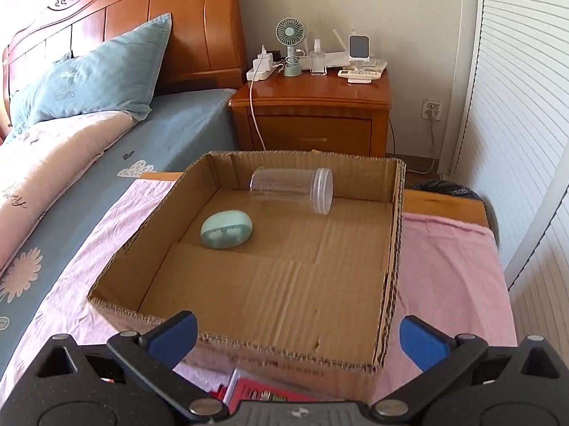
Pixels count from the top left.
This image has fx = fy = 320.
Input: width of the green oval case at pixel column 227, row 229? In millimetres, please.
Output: Around 60 mm
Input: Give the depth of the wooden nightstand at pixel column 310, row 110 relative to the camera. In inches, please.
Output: Around 33.3 in
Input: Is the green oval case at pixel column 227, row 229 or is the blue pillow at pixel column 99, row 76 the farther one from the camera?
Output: The blue pillow
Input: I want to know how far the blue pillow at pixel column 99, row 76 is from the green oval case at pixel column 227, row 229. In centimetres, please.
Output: Around 95.8 cm
